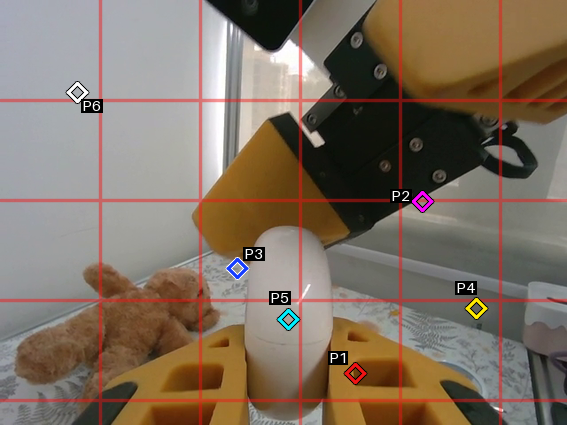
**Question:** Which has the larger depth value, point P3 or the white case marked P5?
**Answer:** point P3

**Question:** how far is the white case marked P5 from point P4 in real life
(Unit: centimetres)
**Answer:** approximately 82.6 cm

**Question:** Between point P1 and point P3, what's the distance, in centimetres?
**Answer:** approximately 79.4 cm

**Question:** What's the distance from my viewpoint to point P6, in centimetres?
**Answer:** approximately 61.3 cm

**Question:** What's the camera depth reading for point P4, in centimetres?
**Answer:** approximately 75.4 cm

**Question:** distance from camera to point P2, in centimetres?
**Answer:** approximately 77.7 cm

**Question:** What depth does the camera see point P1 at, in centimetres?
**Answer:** approximately 6.9 cm

